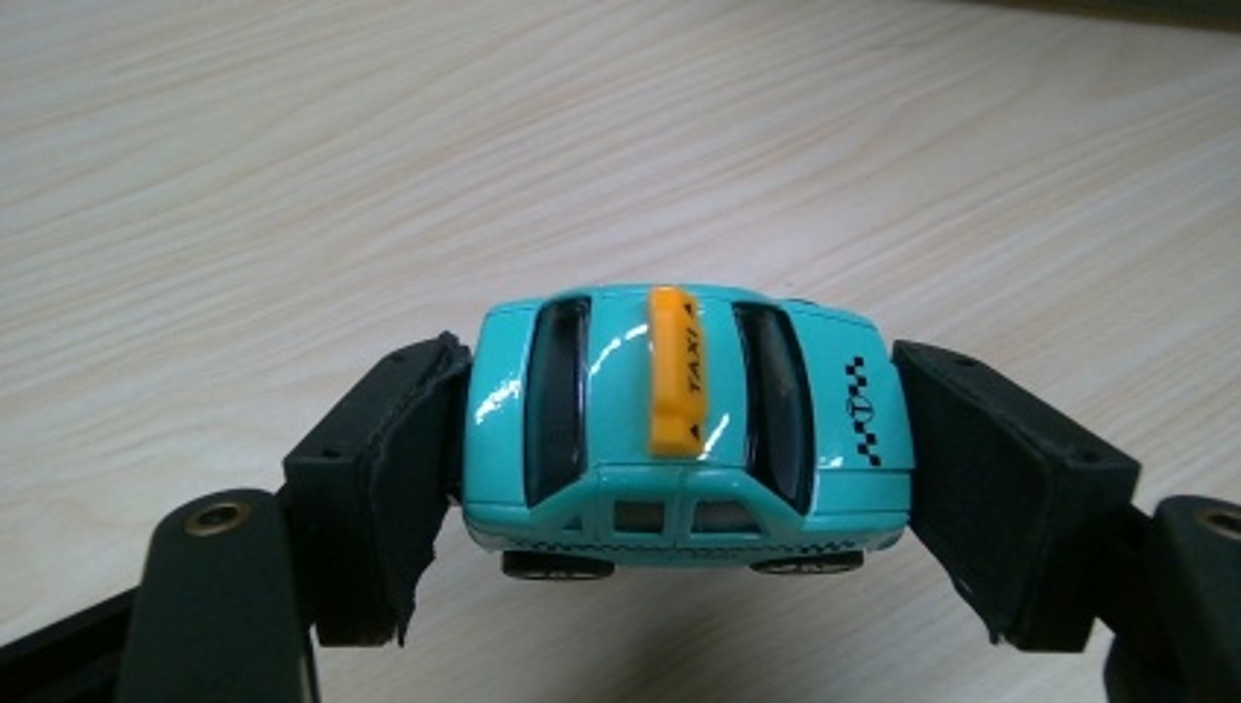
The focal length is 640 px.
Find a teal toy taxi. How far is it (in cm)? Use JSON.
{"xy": [686, 420], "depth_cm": 6.7}
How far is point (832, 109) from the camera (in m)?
0.213
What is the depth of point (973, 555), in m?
0.070
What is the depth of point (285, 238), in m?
0.190
